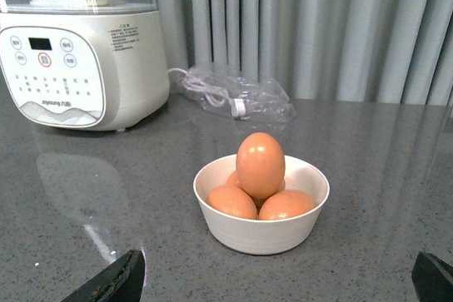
Input: 100 mm forward along the gripper axis — would that still leave it short of the smooth orange-brown egg at (260, 165)? Return a boolean.
Output: true
